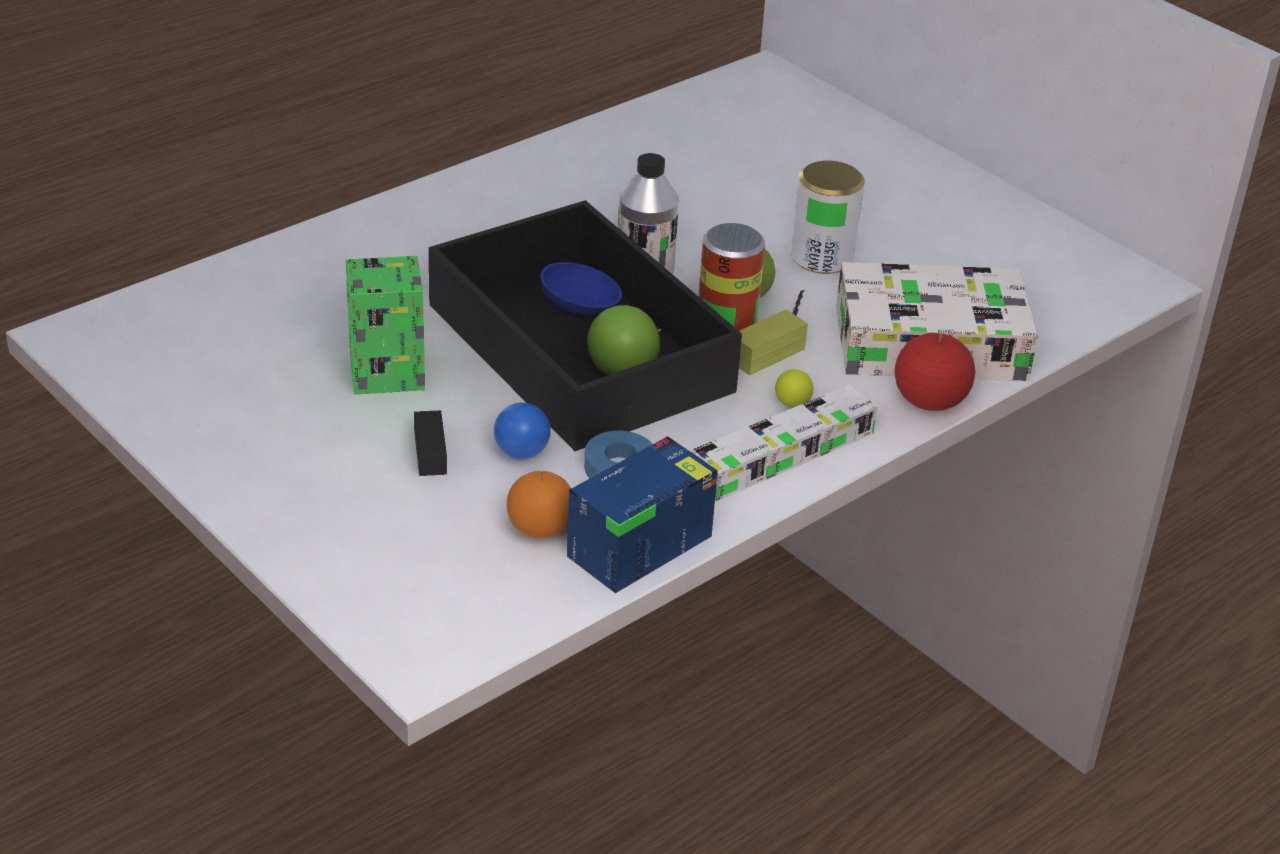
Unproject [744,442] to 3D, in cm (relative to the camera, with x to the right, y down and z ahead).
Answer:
(10.3, 1.5, 201.2)

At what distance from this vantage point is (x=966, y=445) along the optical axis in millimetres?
2751

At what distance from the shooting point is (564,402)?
203.1 centimetres

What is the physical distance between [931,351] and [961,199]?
1.460ft

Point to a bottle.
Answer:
[651, 210]

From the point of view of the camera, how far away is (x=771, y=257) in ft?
7.403

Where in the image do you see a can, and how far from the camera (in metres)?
(732, 272), 2.138 metres

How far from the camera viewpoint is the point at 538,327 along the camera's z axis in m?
2.210

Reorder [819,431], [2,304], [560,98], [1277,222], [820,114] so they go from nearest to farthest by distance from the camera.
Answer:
[819,431], [820,114], [2,304], [1277,222], [560,98]

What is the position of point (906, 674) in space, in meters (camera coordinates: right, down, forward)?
(0.386, 0.358, 2.957)

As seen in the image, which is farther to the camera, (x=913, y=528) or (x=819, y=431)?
(x=913, y=528)

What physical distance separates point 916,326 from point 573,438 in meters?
0.390

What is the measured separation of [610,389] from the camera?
6.648 feet

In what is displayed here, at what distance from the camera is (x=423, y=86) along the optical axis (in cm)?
429.1

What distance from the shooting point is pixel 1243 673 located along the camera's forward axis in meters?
2.992

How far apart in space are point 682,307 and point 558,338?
0.459ft

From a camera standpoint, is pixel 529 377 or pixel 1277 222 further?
pixel 1277 222

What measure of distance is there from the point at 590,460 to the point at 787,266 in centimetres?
45.1

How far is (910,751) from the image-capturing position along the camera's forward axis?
9.303 ft
